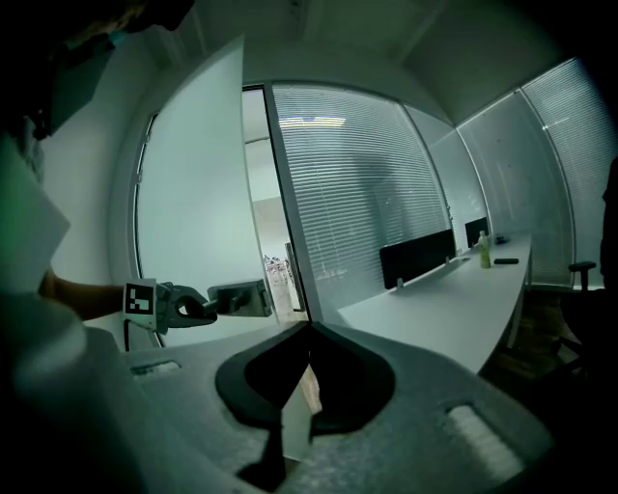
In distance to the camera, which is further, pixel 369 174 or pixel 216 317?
pixel 369 174

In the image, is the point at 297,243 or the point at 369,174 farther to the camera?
the point at 369,174

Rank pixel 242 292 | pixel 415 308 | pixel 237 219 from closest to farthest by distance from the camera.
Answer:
pixel 242 292 → pixel 415 308 → pixel 237 219

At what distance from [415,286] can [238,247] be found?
928 mm

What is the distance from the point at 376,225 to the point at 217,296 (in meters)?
0.785

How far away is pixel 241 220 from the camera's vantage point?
0.622m

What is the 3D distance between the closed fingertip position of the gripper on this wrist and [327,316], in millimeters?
648

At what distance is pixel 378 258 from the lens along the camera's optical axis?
0.753 m

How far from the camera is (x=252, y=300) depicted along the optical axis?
248 millimetres

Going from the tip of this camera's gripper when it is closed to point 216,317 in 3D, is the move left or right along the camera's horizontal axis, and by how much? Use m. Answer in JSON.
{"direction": "left", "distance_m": 0.191}

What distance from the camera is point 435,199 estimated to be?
88.9cm

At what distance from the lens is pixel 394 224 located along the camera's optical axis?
31.15 inches

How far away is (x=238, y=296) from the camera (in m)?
0.258

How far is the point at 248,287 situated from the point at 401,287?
2.605ft

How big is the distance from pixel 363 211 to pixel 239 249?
654mm

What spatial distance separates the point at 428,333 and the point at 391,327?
0.125 m

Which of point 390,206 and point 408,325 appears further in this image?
point 390,206

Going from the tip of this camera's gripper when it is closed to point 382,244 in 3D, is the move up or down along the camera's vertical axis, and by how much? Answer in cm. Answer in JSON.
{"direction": "up", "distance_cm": 6.7}

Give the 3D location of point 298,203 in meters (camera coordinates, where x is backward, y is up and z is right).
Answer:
(-0.683, 0.213, -0.054)

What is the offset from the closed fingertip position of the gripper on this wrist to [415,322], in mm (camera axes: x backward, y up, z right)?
(-295, -208, 370)

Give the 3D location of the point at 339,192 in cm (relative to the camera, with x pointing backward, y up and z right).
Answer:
(-73.1, 28.9, 15.5)

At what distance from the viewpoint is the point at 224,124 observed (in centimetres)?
60.9

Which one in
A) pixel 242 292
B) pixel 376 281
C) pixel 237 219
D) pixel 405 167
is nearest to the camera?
pixel 242 292

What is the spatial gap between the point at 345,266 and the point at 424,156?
1160 mm

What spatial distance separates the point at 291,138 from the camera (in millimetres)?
693

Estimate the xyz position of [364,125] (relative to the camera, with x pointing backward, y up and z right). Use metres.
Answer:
(-0.799, 0.840, 0.377)

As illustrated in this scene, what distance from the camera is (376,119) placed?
0.828m
